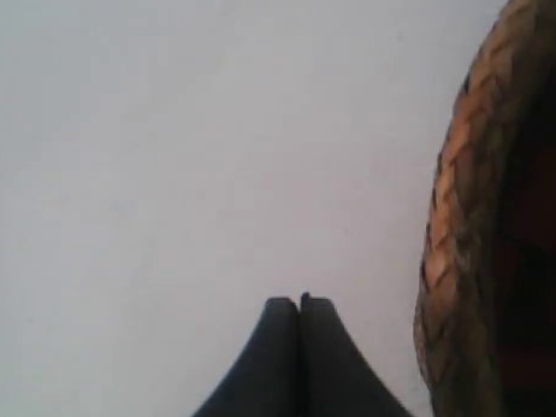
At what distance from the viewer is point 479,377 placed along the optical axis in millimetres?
122

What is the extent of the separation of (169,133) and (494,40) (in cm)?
26.2

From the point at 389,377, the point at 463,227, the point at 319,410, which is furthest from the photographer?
the point at 389,377

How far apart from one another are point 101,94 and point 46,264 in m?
0.108

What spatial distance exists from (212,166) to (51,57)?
12.4cm

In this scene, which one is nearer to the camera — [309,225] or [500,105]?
[500,105]

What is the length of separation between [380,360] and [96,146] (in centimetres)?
21.3

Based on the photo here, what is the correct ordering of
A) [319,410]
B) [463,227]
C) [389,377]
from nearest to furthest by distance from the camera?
1. [319,410]
2. [463,227]
3. [389,377]

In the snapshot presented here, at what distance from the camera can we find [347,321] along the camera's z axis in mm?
351

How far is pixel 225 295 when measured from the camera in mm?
352

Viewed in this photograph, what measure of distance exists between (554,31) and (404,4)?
0.267 m

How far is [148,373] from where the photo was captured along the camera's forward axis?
346mm

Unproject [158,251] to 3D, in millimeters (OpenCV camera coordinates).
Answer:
(-71, 25, 356)

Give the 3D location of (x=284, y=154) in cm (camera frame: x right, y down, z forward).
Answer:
(0.4, -3.3, 36.6)

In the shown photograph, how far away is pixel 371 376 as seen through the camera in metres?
0.085

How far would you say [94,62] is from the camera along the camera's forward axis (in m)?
0.375

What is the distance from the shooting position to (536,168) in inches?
12.38

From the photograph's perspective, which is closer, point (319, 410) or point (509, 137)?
point (319, 410)

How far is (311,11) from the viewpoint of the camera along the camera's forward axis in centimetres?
38.2

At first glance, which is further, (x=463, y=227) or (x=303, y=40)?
(x=303, y=40)

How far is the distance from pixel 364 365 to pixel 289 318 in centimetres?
2.0

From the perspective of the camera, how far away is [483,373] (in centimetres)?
12.2

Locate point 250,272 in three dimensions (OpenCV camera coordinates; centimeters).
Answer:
(-1.6, 3.8, 35.5)
